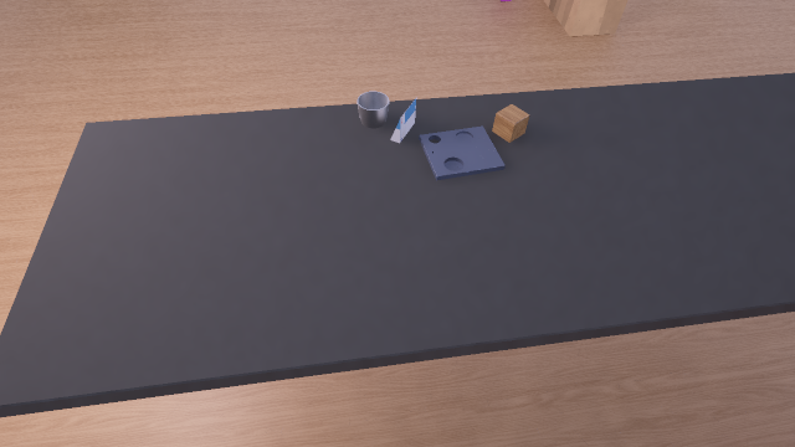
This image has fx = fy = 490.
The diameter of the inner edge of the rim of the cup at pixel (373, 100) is 0.052 m.
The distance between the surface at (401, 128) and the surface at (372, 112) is 0.059 m.
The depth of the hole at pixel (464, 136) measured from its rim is 0.004 m.
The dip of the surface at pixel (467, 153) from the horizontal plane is 0°.
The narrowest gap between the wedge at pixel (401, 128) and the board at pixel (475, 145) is 0.024 m.
